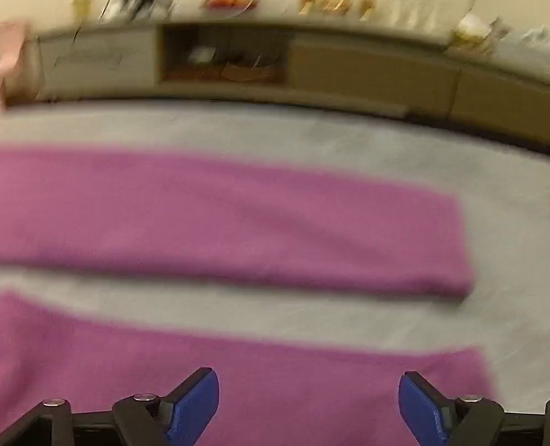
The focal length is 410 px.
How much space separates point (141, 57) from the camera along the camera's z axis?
1419mm

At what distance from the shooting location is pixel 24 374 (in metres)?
0.171

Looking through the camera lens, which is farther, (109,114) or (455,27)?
(455,27)

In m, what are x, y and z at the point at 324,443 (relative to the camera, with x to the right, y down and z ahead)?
(0.019, 0.089, 0.152)

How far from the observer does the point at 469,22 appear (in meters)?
1.341

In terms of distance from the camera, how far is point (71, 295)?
0.221 meters

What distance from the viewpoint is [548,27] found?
1.295 meters

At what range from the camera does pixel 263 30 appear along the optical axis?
1497mm

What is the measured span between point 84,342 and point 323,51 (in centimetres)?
128.0

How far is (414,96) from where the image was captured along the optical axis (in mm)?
1292

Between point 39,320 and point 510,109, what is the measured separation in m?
1.442

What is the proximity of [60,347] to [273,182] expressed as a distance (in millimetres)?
197

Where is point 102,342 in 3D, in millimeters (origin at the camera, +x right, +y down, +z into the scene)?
(-88, 58, 192)

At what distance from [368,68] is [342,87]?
0.110 meters

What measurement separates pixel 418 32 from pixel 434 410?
1444 mm

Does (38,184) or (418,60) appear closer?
(38,184)

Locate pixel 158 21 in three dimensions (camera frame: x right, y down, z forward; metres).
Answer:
(-0.425, -0.732, 1.337)

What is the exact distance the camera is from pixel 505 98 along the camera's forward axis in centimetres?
120.3

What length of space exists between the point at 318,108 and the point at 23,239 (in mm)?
1327

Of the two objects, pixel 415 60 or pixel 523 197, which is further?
pixel 415 60

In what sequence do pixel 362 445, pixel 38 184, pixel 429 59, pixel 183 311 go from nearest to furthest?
1. pixel 362 445
2. pixel 183 311
3. pixel 38 184
4. pixel 429 59

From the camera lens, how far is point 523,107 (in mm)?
1198

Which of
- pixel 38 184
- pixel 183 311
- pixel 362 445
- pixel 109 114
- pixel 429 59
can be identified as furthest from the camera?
pixel 429 59
